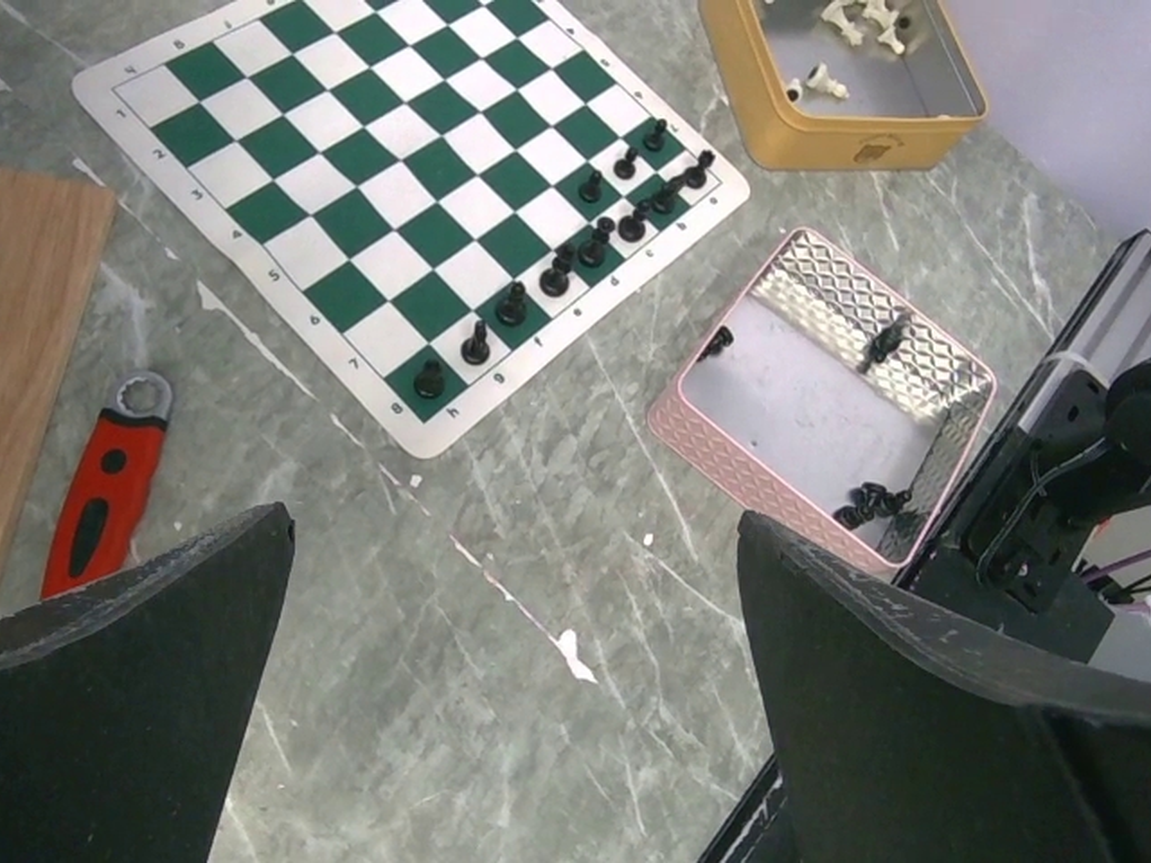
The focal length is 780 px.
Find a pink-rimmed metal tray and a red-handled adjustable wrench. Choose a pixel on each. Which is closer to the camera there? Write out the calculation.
Pink-rimmed metal tray: pixel (801, 421), depth ≈ 52.0 cm
Red-handled adjustable wrench: pixel (117, 462), depth ≈ 40.4 cm
Comparison: 40.4 < 52.0
Closer: red-handled adjustable wrench
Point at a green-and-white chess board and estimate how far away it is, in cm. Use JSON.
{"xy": [373, 139], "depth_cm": 52.1}
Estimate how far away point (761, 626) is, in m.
0.132
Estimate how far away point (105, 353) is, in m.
0.433
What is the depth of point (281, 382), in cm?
45.0
